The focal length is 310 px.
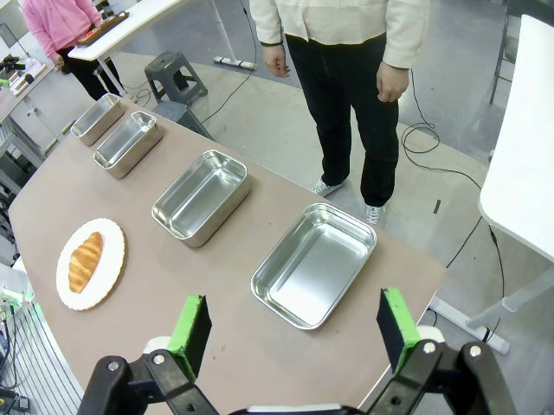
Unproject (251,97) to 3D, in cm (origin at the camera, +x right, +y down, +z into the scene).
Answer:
(-19.8, -88.9, 225.2)

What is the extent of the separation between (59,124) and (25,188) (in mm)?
2577

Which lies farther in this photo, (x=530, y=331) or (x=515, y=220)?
(x=530, y=331)

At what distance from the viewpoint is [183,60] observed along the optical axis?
2006 mm

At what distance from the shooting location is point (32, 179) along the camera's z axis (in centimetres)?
87.2

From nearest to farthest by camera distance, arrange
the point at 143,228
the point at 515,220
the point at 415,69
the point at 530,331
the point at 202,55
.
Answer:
the point at 515,220, the point at 143,228, the point at 530,331, the point at 415,69, the point at 202,55

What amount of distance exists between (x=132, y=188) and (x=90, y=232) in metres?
0.151

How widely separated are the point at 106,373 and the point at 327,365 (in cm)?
40.4

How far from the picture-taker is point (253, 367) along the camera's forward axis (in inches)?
17.37

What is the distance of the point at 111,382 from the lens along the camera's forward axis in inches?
3.02

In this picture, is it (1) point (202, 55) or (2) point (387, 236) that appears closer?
(2) point (387, 236)

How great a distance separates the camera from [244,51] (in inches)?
102.20

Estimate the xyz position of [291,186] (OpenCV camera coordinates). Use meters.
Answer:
(0.026, -0.054, 0.598)

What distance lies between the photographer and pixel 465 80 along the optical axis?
6.195 feet

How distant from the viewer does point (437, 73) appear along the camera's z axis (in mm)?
1980

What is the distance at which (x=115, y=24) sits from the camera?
1525 millimetres

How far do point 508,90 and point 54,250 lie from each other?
2.759 meters

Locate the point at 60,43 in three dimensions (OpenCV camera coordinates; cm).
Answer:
(-149.2, -117.2, 152.9)

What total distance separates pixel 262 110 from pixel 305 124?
37.0 centimetres

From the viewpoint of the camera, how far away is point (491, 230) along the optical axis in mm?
1319

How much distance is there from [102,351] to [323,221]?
0.492 metres

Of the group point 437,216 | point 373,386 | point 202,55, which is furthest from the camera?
point 202,55

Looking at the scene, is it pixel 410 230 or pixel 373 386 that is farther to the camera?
pixel 410 230
